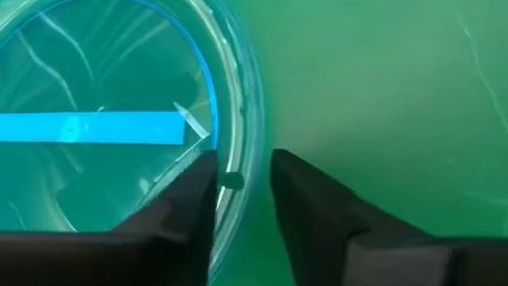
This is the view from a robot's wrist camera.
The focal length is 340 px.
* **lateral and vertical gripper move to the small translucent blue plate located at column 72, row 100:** 63mm to the left, 13mm up
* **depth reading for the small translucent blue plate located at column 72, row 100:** 129mm
